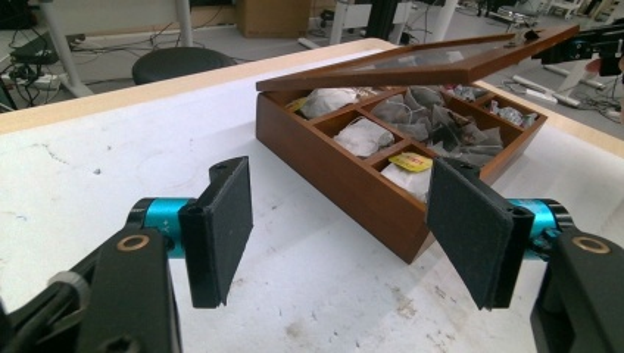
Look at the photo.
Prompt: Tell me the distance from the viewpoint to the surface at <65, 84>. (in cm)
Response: 150.1 centimeters

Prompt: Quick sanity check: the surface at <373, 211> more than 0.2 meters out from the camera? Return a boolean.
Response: true

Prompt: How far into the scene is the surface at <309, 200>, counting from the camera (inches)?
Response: 10.8 inches

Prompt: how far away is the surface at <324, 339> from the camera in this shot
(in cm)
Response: 18.9 centimeters

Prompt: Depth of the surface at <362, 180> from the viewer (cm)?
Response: 23.7 centimeters

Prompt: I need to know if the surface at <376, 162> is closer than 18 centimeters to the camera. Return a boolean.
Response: false

